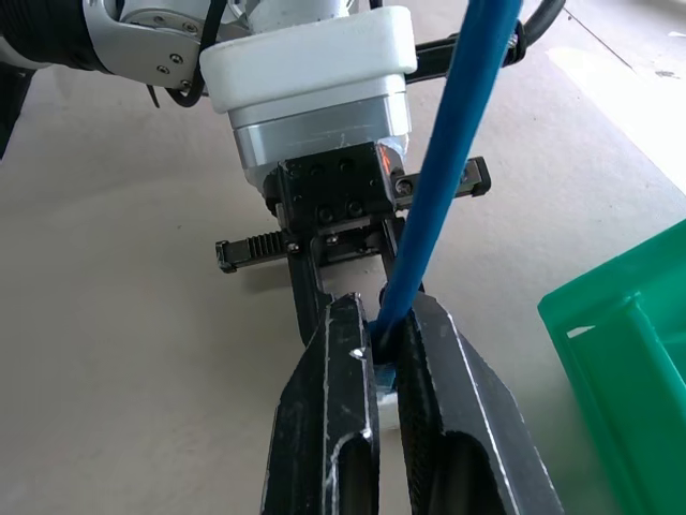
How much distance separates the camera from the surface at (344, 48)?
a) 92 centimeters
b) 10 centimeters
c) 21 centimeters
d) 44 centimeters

b

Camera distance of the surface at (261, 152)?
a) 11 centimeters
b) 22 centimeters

a

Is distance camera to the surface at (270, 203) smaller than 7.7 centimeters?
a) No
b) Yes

a

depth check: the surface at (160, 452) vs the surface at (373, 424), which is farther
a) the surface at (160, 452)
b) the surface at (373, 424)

a

